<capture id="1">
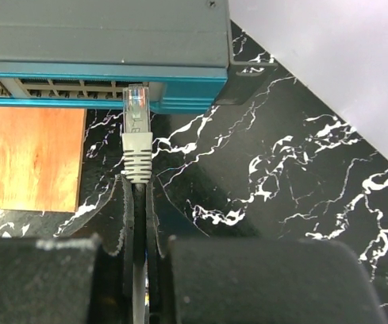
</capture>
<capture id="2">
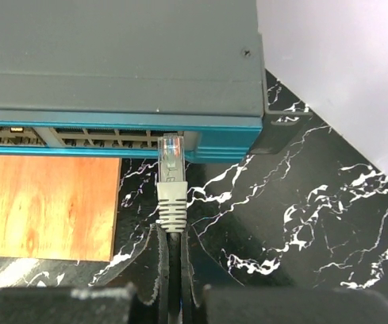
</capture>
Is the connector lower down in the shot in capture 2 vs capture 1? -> yes
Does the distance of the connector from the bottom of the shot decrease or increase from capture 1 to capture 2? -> decrease
